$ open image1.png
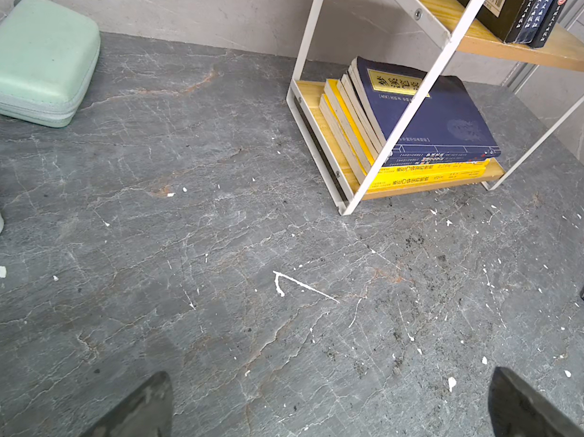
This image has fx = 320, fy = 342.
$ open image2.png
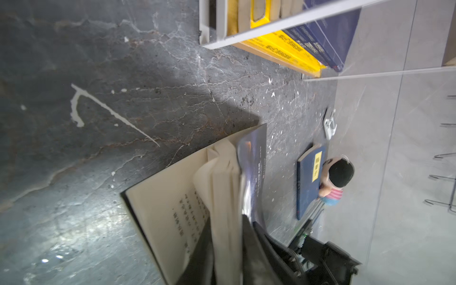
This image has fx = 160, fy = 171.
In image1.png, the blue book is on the right.
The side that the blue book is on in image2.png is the right.
